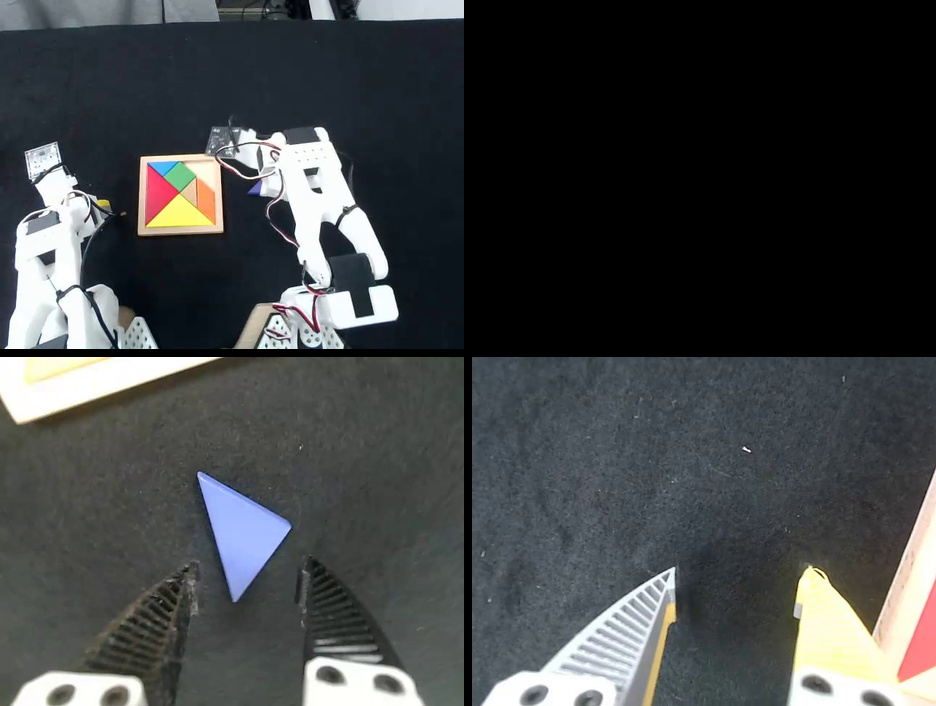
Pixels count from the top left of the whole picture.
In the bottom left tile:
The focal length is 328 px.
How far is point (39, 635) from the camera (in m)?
0.173
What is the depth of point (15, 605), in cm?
16.4
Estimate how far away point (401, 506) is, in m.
0.165
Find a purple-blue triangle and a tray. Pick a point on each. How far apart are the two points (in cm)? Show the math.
Purple-blue triangle: pixel (243, 534), depth ≈ 15.6 cm
Tray: pixel (95, 382), depth ≈ 12.1 cm
Gap across the image ≈ 7.9 cm
Depth gap = 15.6 - 12.1 = 3.5 cm
Straight-line distance = √(gap across the image² + depth gap²) = √(7.9² + 3.5²) = 8.6 cm
